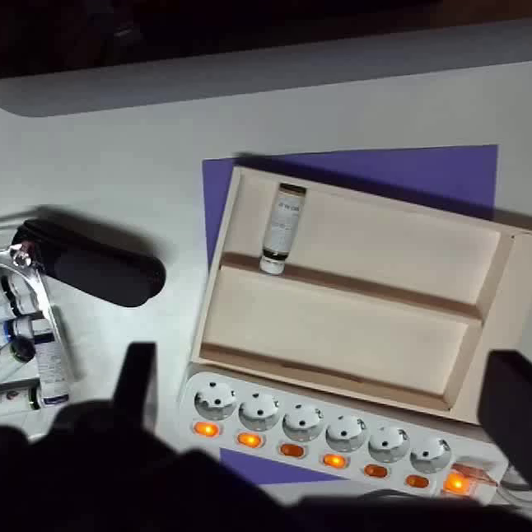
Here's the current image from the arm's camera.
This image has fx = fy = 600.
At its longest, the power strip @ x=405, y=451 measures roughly 31 cm.
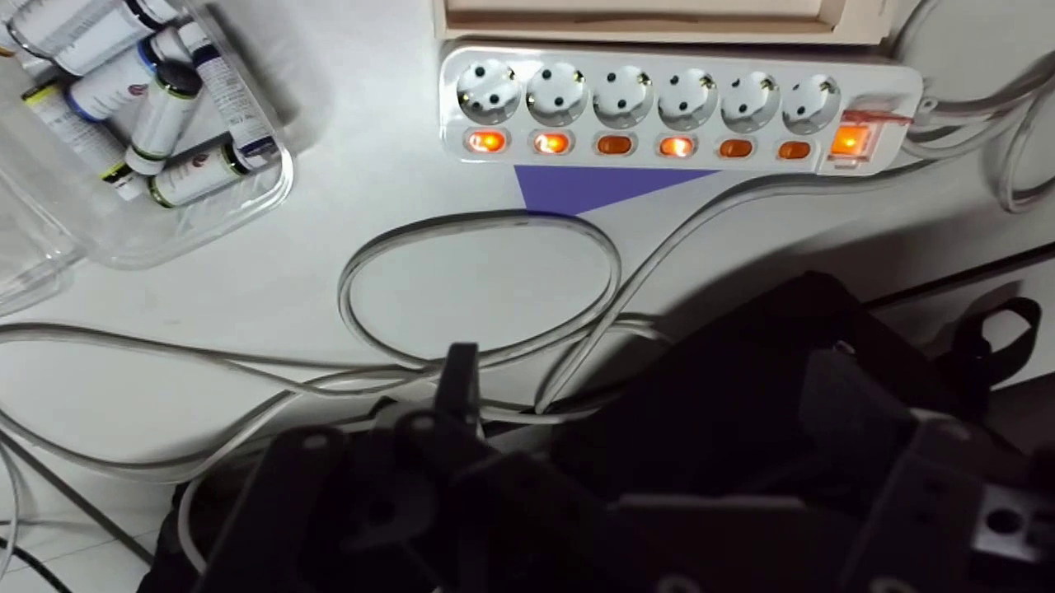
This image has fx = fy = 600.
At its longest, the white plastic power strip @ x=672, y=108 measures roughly 31 cm.
